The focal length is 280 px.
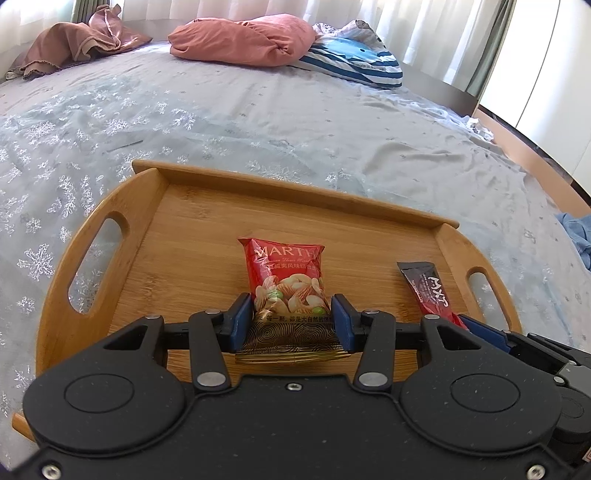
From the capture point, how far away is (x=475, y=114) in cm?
121.4

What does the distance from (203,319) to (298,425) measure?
60mm

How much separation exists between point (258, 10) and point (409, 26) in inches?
31.99

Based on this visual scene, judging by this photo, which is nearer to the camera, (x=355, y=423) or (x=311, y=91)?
(x=355, y=423)

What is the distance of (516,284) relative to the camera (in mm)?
281

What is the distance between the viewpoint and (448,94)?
52.92 inches

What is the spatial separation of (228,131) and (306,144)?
0.116m

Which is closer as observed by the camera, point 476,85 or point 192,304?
point 192,304

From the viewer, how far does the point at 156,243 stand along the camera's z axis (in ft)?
0.641

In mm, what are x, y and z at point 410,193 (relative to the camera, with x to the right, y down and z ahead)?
(172, -58, 379)

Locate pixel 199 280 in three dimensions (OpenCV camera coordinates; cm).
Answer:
(-6.6, 3.3, 18.3)

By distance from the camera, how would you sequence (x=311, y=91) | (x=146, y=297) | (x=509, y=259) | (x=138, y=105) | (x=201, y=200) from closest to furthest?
(x=146, y=297), (x=201, y=200), (x=509, y=259), (x=138, y=105), (x=311, y=91)

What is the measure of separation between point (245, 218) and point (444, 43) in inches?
65.55

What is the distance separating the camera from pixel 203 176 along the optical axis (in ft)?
0.811

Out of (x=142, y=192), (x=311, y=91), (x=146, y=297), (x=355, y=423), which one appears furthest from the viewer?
(x=311, y=91)

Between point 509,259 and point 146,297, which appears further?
point 509,259

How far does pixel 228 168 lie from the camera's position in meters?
0.292

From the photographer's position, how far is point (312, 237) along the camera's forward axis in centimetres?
24.4

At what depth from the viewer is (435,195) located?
15.82 inches

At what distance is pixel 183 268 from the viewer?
0.187 metres

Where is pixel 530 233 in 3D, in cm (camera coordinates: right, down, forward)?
(49.7, 0.1, 42.3)

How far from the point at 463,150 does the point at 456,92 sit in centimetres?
105.0

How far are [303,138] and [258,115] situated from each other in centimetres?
10.6
